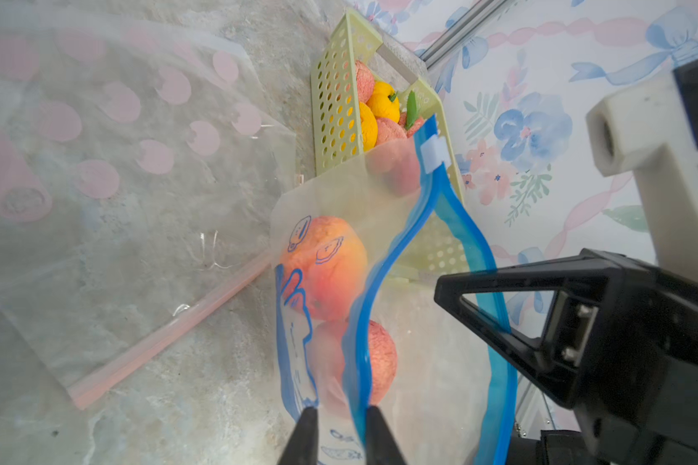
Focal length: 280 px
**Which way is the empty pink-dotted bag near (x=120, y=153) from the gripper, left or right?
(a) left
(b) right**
(a)

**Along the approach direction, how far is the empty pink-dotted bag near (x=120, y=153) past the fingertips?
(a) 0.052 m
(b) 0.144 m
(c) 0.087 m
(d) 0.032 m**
(b)

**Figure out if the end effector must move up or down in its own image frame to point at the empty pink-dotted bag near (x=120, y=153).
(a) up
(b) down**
(a)

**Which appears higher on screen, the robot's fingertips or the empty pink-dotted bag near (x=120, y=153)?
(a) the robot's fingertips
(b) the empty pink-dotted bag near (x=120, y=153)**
(b)

